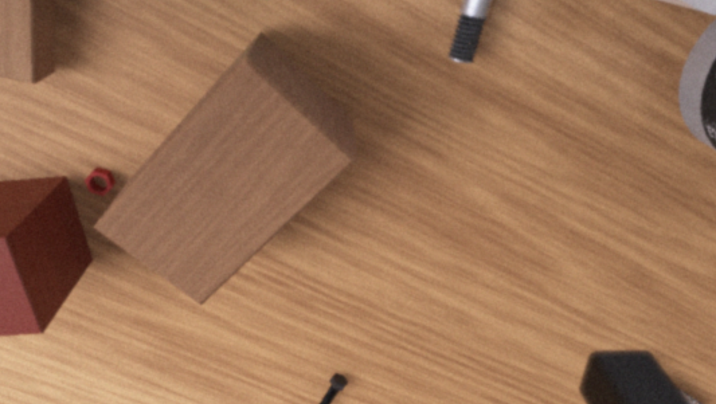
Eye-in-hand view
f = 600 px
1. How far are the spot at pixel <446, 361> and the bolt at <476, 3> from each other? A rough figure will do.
I'd say 165 mm.
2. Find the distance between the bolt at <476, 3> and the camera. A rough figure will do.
The camera is 203 mm from the bolt at <476, 3>.
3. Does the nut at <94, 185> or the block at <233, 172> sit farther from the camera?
The nut is further.
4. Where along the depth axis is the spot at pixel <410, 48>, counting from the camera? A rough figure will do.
I'd estimate 221 mm.
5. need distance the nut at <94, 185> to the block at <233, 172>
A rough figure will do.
Best guess: 80 mm.
